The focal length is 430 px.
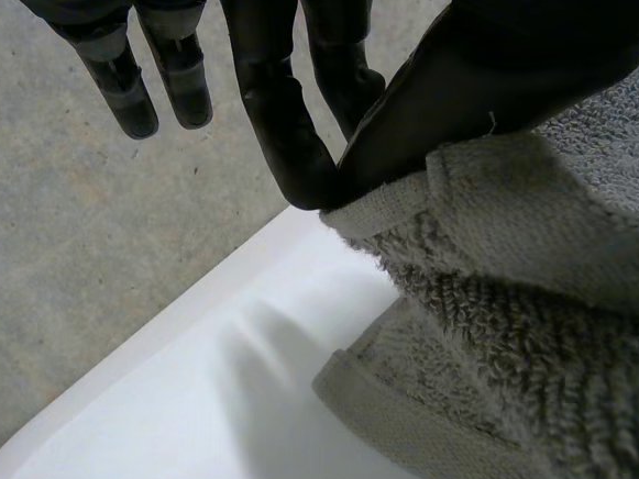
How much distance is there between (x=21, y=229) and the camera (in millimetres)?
432

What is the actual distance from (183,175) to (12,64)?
0.188 m

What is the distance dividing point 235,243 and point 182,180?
0.094 meters

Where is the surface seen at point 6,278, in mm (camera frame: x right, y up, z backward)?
(-315, -39, -430)

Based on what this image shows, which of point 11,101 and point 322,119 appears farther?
point 322,119

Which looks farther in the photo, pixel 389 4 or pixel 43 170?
pixel 389 4

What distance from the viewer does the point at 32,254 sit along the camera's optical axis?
43.7 cm

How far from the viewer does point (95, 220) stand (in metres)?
0.457

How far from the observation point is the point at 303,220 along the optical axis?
16.89 inches

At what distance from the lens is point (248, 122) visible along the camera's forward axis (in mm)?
513

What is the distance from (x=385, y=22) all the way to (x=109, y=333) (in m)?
0.515

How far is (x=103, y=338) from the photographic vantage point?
0.467m

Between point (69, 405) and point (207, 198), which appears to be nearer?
point (69, 405)

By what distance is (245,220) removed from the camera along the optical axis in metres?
0.519

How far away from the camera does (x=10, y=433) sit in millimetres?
439

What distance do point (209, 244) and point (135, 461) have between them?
31.4 centimetres

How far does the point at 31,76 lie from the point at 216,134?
0.186 meters

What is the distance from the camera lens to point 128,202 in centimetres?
46.8

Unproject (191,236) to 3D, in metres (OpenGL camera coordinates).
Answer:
(-0.147, 0.003, -0.497)

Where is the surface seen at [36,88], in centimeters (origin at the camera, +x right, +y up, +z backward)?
(-28.1, 15.0, -42.9)

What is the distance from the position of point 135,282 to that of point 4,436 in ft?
0.658
